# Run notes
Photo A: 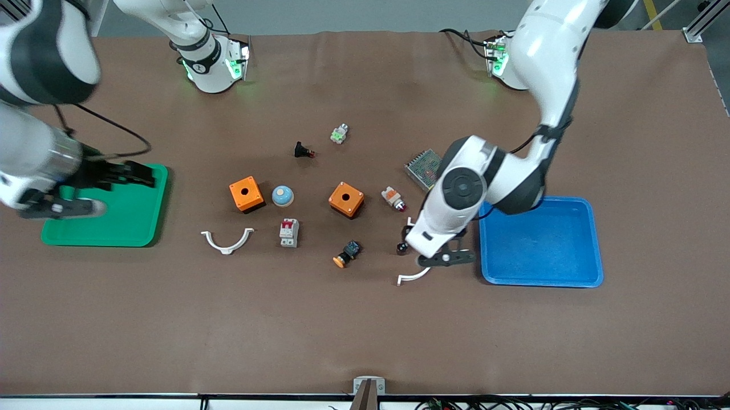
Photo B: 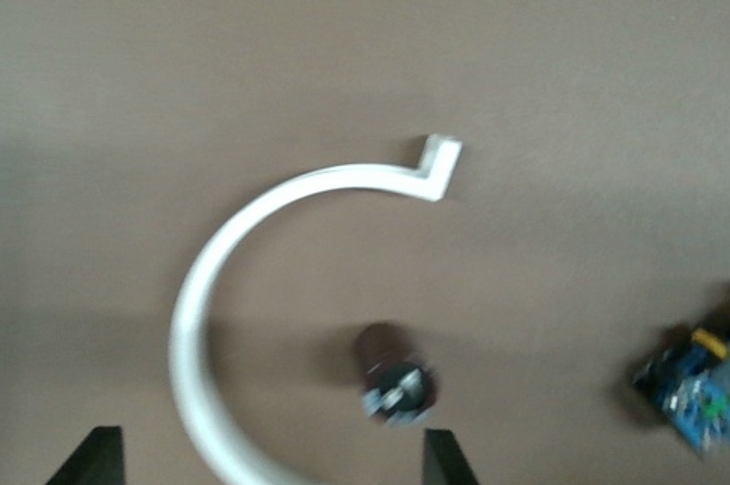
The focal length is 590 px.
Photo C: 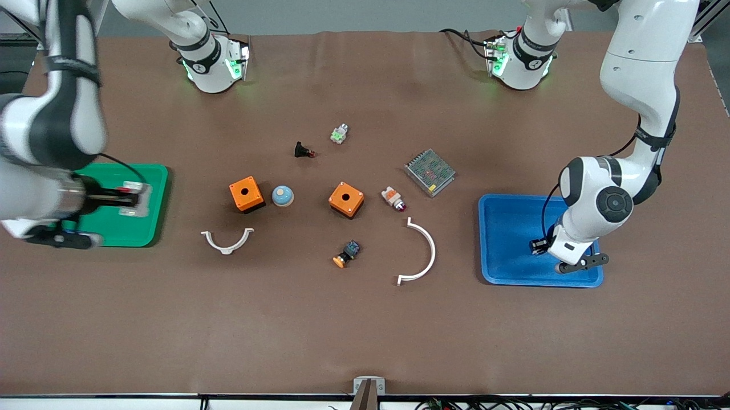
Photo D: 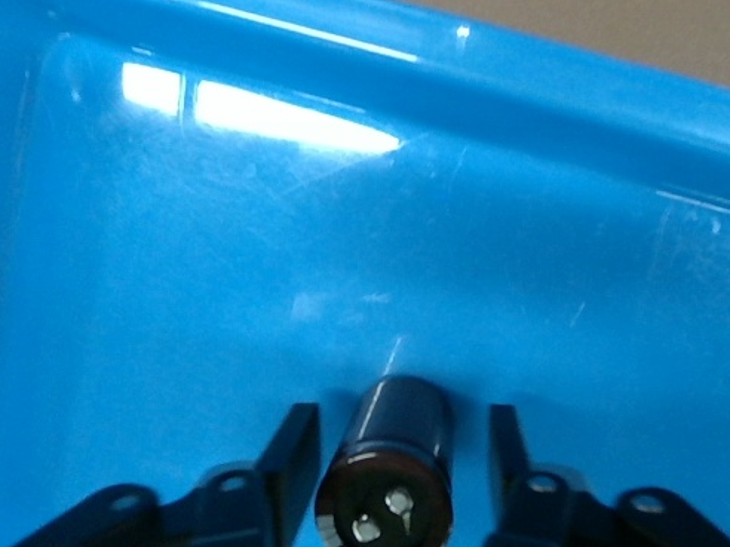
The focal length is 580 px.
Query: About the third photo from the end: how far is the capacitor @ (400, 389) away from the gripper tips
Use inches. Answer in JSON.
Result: {"value_in": 3.0}
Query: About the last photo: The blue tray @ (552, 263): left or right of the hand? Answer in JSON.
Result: {"value": "right"}
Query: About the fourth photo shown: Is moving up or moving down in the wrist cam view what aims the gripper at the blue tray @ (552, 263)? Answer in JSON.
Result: {"value": "up"}
